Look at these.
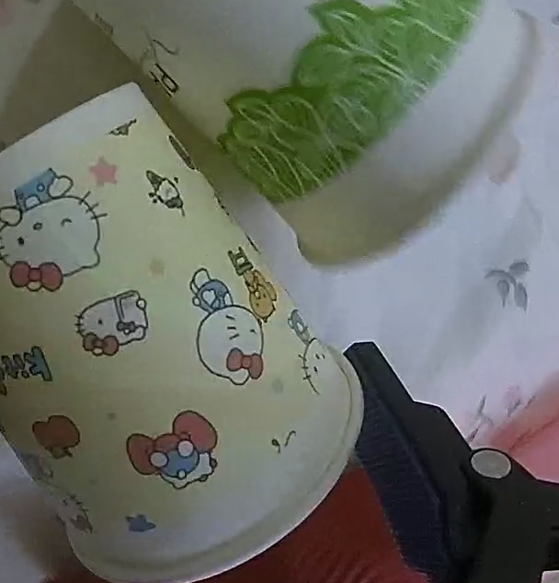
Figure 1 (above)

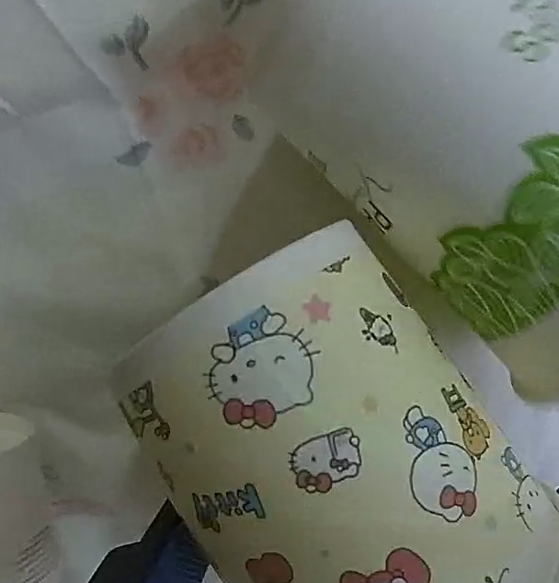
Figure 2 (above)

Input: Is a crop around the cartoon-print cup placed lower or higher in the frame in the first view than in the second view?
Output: higher
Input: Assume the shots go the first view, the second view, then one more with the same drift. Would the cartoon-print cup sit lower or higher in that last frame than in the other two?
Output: lower
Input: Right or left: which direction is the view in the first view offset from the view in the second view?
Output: right
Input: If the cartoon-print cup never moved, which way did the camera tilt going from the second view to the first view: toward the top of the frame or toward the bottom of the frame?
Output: toward the bottom of the frame
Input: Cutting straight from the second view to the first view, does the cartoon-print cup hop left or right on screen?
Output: left
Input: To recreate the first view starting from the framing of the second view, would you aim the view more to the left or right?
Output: right
